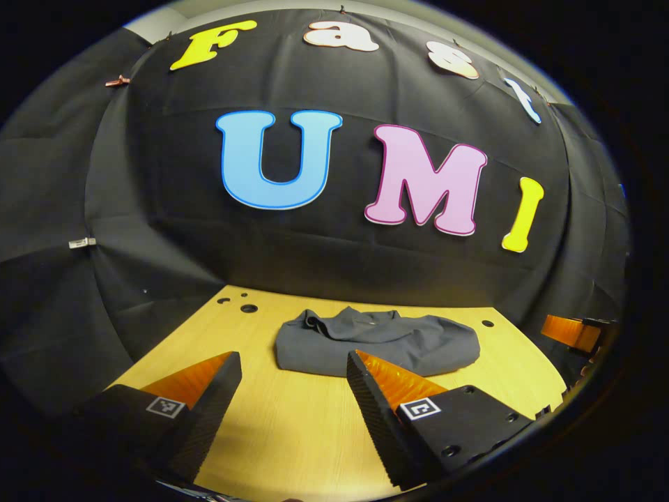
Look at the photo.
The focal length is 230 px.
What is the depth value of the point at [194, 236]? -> 59.4 cm
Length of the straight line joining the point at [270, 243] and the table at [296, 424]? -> 52.0 cm
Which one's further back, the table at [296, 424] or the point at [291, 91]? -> the point at [291, 91]
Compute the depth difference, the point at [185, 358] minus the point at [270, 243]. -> -28.6 cm
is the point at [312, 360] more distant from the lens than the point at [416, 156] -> nope
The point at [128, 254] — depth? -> 48.2 cm
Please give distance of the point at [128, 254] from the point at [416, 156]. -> 91.6 cm
